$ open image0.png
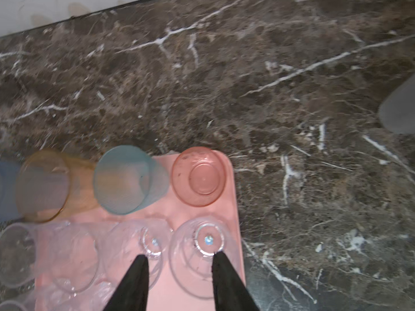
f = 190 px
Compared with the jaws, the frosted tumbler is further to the left in the image.
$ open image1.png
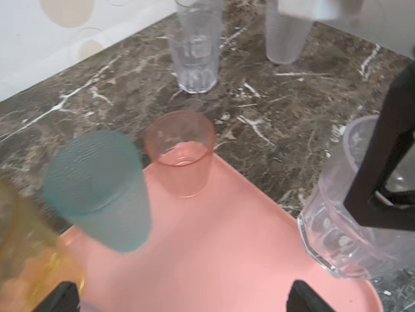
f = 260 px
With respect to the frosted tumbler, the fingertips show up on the right side of the frame.
